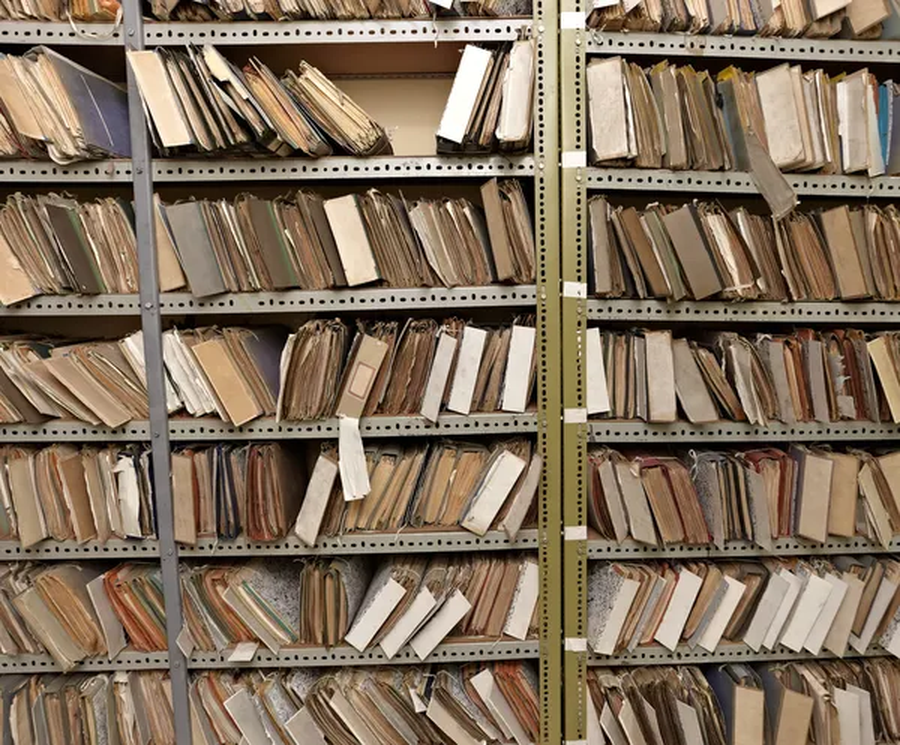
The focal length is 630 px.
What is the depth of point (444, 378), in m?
1.671
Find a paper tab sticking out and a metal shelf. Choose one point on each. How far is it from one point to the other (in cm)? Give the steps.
Paper tab sticking out: pixel (353, 460), depth ≈ 167.1 cm
Metal shelf: pixel (338, 32), depth ≈ 159.1 cm
Offset across the image ≈ 109.2 cm
Depth offset = 167.1 - 159.1 = 8.0 cm
Total distance = sqrt(offset across the image^2 + depth offset^2) = sqrt(109.2^2 + 8.0^2) = 109.5 cm
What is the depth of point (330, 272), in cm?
166.9
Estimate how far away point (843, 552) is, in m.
1.778
